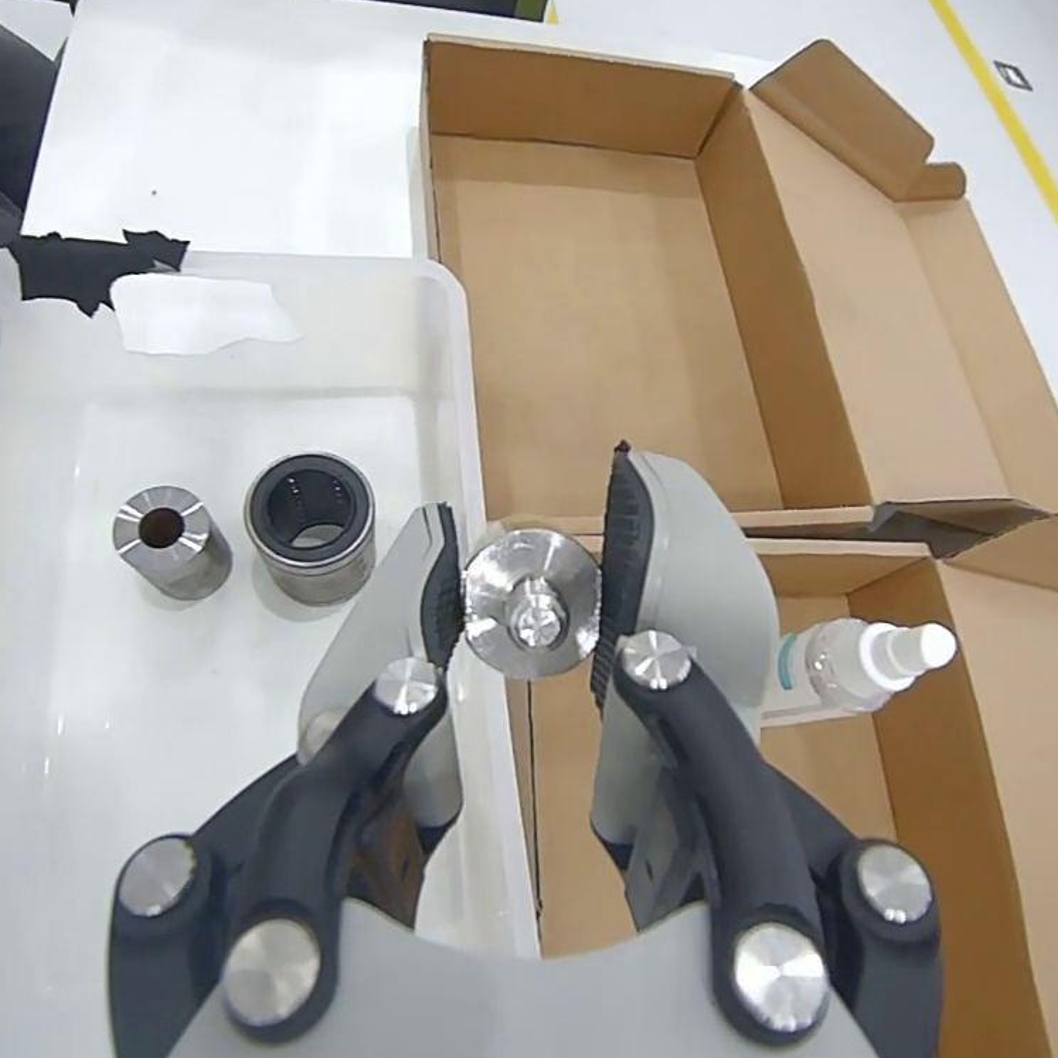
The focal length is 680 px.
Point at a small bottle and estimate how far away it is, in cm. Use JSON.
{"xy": [840, 667], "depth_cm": 26.3}
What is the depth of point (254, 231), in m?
0.40
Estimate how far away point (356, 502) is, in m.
0.28
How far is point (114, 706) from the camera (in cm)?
29.6
